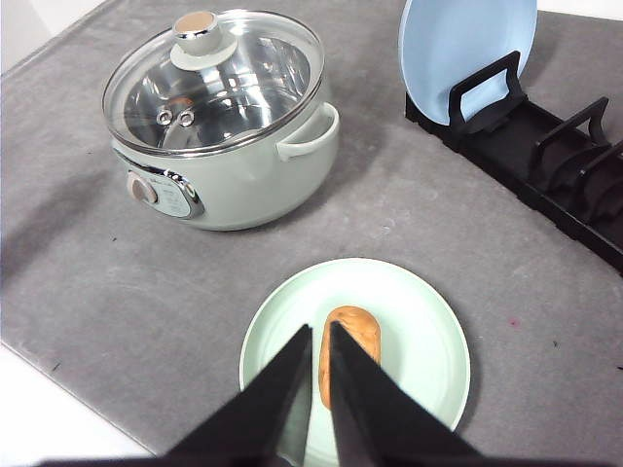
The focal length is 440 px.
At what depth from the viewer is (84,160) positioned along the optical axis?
0.630 metres

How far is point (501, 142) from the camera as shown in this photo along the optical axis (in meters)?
0.530

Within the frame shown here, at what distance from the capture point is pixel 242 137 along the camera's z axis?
0.404 m

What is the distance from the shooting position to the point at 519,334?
1.327ft

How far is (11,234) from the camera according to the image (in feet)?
1.847

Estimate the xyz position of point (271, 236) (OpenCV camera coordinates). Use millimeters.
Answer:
(-56, 5, 506)

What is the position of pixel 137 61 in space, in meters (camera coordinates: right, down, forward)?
(-0.207, -0.193, 0.502)

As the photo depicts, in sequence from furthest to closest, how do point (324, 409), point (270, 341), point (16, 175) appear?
point (16, 175) → point (270, 341) → point (324, 409)

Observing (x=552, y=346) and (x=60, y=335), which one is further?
(x=60, y=335)

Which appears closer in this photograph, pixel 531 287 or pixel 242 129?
pixel 531 287

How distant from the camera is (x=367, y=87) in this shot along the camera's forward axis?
2.104 ft

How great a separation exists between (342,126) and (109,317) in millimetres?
369

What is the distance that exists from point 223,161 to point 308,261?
0.469 feet

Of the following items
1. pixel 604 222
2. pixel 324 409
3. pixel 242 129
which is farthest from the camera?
pixel 242 129

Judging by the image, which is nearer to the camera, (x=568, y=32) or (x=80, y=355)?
(x=80, y=355)

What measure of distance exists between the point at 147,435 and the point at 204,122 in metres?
0.350

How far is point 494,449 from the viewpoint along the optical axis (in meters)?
0.353

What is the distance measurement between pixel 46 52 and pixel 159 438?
77.5cm

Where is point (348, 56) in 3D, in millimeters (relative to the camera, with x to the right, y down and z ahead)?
(44, -274, 691)

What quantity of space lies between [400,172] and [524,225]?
5.95 inches

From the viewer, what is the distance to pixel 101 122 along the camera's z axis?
0.676 metres

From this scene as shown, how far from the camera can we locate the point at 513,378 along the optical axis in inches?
15.06

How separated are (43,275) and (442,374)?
1.495 feet
